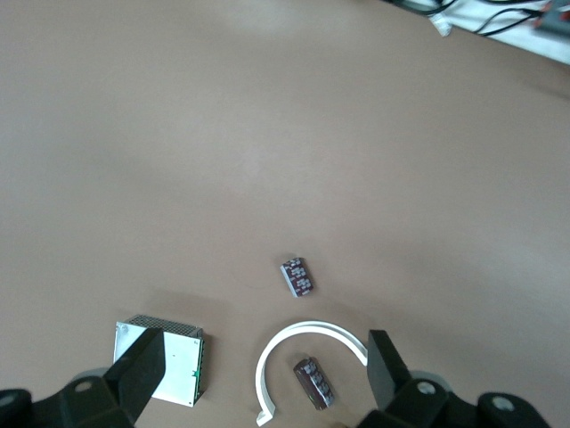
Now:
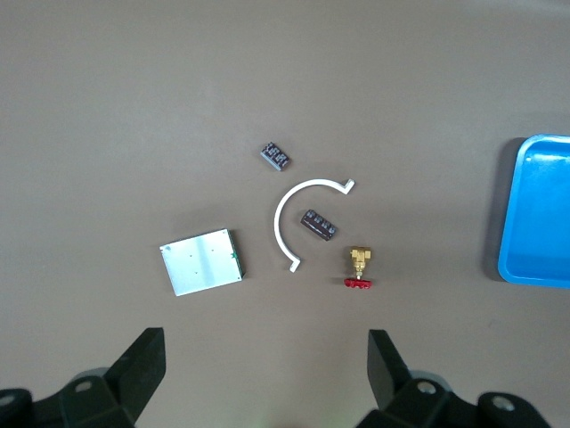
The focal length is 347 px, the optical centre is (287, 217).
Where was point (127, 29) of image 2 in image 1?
[190, 59]
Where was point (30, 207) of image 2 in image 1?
[9, 206]
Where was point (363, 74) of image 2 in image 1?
[450, 224]
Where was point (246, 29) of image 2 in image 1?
[325, 111]
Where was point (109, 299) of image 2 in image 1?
[45, 345]
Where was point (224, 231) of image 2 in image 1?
[197, 341]
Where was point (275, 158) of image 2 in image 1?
[297, 281]
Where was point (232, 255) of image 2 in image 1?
[194, 373]
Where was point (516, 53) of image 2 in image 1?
out of view
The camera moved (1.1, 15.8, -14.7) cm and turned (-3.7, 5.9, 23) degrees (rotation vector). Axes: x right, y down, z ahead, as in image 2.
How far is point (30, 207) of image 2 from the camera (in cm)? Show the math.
In image 1: (9, 206)
Lens distortion: small
Without the rotation = (9, 206) rotated by (3.7, -5.9, -23) degrees = (-37, 309)
Parallax in y = 309 - 207 = 102 px
Pixels from centre = 309 - 217 = 92 px
Depth = (focal length * move down - pixels from centre * move ahead) / parallax = (347 * 15.8 - 92 * (-14.7)) / 102 = (5482.6 - (-1352.4)) / 102 = 6835 / 102 = 67.0 cm
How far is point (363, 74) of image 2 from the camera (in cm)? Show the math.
In image 1: (450, 224)
Lens distortion: small
Without the rotation = (450, 224) rotated by (3.7, -5.9, -23) degrees = (396, 147)
Parallax in y = 147 - 74 = 73 px
Pixels from centre = 147 - 217 = -70 px
Depth = (focal length * move down - pixels from centre * move ahead) / parallax = (347 * 15.8 - (-70) * (-14.7)) / 73 = (5482.6 - 1029) / 73 = 4453.6 / 73 = 61.0 cm
